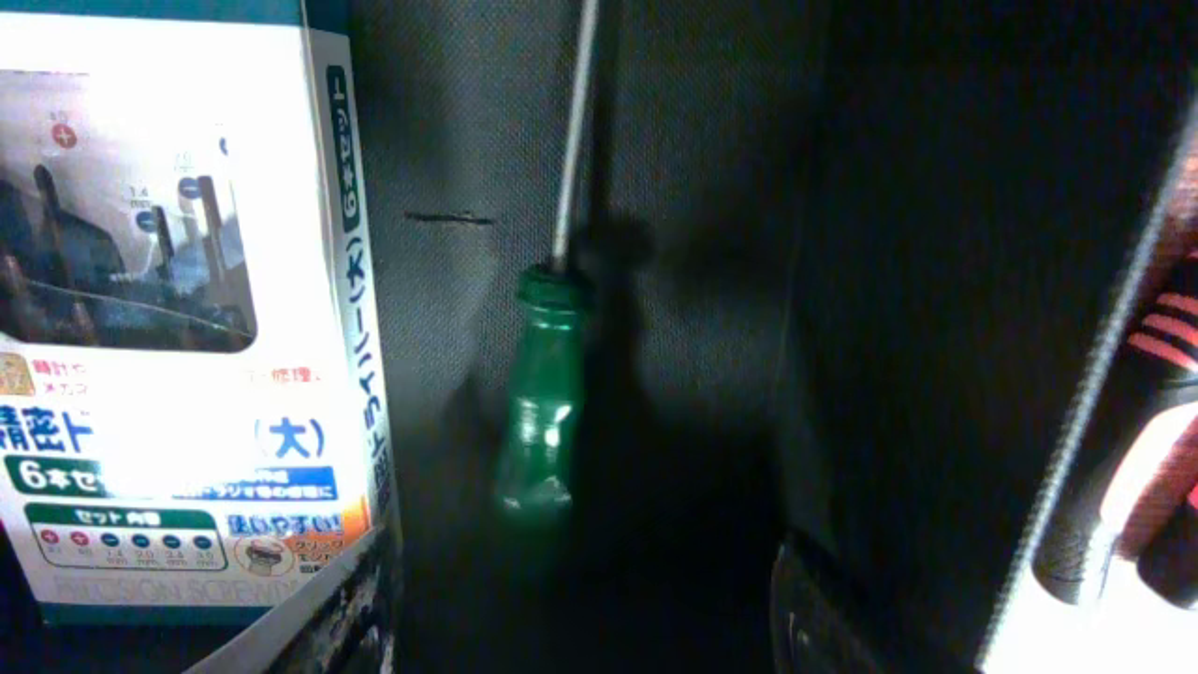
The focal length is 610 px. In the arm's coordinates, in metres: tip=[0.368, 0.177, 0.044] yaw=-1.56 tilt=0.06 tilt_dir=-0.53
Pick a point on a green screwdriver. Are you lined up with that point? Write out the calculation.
Green screwdriver: at (534, 497)
Where the gripper would land: (587, 404)
Error right in the image ≈ -0.012 m
Error up in the image ≈ -0.016 m
Image right, in the arm's axes = (cos(yaw), sin(yaw)) = (cos(-1.56), sin(-1.56)) = (0.011, -1.000)
Image up, in the arm's axes = (-sin(yaw), cos(yaw)) = (1.000, 0.011)
Move = error right × image right + error up × image up = -0.012 × (0.011, -1.000) + (-0.016) × (1.000, 0.011) = (-0.016, 0.012) m
New position = tip + move = (0.368, 0.177) + (-0.016, 0.012) = (0.352, 0.189) m
Length of the move = √((-0.016)² + 0.012²) = 0.02000 m
Lined up (within 0.02 m)? 0.02000 ≥ 0.02, so no
